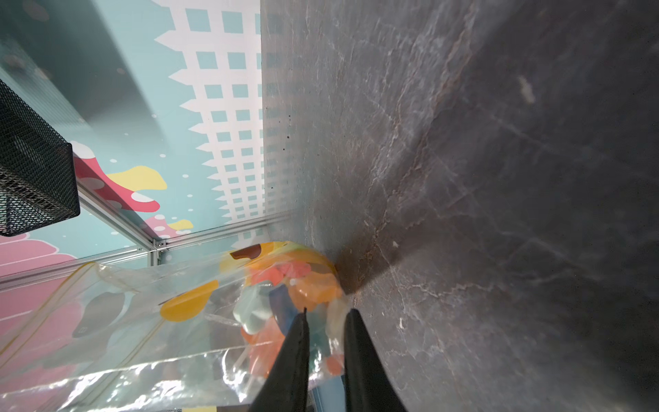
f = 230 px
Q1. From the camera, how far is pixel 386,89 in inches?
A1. 4.5in

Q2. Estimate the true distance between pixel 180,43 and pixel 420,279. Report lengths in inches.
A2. 18.9in

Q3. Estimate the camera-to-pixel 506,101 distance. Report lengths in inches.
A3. 2.6in

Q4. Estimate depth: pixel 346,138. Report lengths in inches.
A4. 6.4in

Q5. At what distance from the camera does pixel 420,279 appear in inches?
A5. 4.5in

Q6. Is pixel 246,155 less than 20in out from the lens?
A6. no

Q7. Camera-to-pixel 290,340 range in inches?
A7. 3.2in

